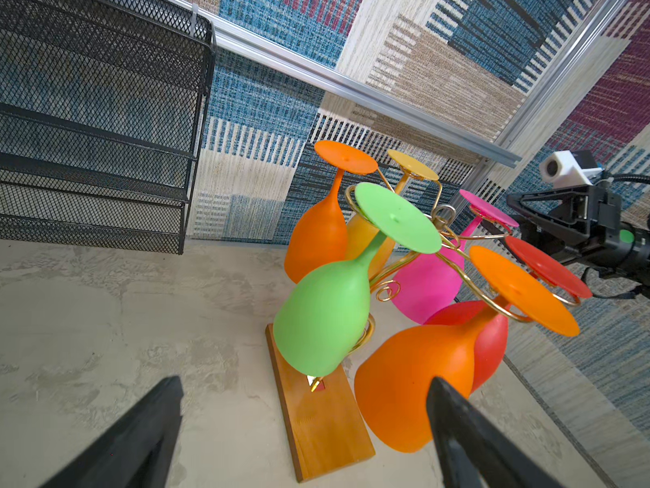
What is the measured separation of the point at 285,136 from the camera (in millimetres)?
554

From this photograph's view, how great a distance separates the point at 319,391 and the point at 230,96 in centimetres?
48.8

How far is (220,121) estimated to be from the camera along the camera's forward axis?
0.484 meters

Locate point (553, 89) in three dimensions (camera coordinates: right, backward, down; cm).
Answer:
(56.3, -71.9, -36.0)

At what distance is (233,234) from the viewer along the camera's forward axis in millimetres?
649

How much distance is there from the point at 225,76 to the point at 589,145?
79.9 cm

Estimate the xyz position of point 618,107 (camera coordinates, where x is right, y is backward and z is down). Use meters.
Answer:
(0.621, -0.633, -0.273)

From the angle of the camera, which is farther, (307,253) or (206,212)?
(206,212)

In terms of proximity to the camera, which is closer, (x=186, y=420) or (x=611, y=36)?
(x=186, y=420)

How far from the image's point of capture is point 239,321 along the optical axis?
0.487 meters

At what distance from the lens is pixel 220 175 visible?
548 millimetres

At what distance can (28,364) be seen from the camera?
12.30 inches

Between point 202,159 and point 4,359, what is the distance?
15.22 inches

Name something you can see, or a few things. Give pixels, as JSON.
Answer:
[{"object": "green glass", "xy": [323, 317]}]

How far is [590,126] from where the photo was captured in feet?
2.186

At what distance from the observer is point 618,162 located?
62.9 centimetres

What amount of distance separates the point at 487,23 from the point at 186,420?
83.1 cm
